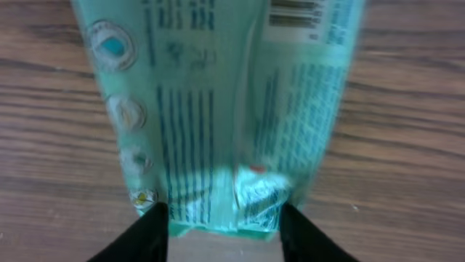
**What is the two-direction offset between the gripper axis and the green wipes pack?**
0.003 m left and 0.055 m up to line up with the green wipes pack.

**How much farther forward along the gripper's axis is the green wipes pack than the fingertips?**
0.017 m from the fingertips.

